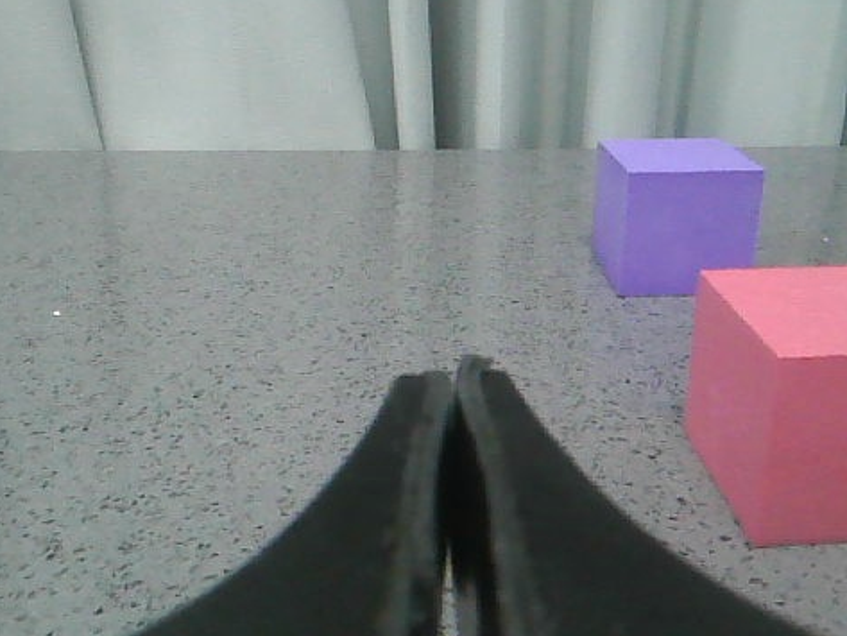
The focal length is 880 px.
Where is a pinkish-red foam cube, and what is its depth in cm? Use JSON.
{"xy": [838, 398], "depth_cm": 23.1}
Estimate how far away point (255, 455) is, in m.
0.285
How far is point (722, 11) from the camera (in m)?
0.663
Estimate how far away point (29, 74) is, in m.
0.621
